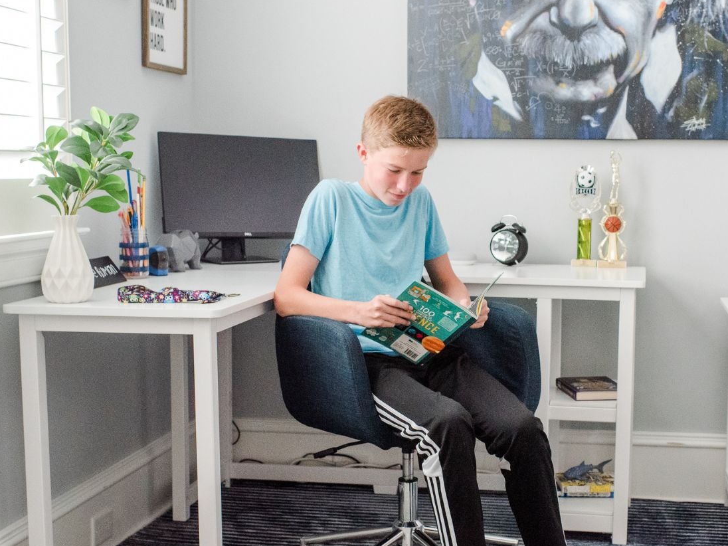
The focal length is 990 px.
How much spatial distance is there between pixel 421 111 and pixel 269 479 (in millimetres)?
1444

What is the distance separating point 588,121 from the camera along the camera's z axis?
2.85m

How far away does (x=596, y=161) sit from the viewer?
2.88 m

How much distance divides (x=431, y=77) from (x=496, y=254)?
0.61 m

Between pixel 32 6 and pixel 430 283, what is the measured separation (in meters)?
1.09

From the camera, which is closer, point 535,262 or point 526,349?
point 526,349

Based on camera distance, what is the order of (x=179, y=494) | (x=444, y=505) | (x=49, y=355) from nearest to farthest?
1. (x=444, y=505)
2. (x=49, y=355)
3. (x=179, y=494)

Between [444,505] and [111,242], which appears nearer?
[444,505]

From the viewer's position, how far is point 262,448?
3222 mm

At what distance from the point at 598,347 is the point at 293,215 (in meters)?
1.00

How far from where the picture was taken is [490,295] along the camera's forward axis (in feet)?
8.53

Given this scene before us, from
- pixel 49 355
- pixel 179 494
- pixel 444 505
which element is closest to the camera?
pixel 444 505

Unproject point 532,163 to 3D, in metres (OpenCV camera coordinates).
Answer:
(0.50, -0.33, 2.93)

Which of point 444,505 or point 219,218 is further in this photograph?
point 219,218

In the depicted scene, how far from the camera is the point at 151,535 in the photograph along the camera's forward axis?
2641mm

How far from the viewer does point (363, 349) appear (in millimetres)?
2238

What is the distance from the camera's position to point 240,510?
9.33ft

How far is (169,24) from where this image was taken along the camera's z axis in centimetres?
295

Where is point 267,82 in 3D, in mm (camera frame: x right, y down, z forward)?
(-295, -589, 3122)

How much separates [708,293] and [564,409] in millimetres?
634

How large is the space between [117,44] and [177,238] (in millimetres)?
522

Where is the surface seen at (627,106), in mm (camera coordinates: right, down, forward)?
(762, -483, 2820)

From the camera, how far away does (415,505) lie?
2.34m
